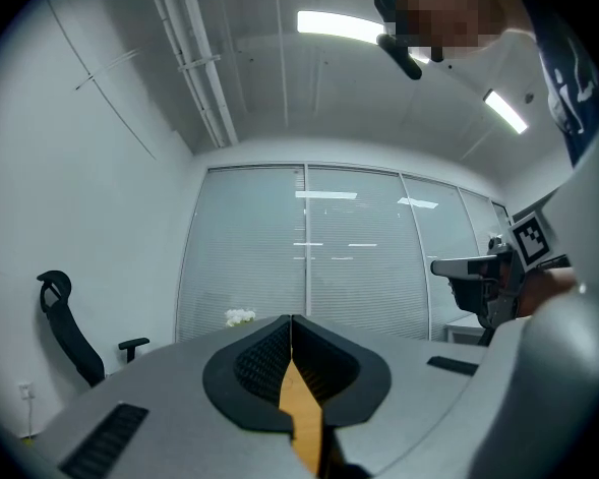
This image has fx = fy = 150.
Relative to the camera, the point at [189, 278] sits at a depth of 1.1 meters.
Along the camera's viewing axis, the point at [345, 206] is 1.4 meters out.
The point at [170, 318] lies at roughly 1.0 meters from the camera.
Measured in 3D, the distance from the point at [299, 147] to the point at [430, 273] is 1.9 meters.
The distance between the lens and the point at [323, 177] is 1.5 meters.
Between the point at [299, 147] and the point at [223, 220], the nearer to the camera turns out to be the point at [223, 220].
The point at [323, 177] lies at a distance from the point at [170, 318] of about 2.0 meters.
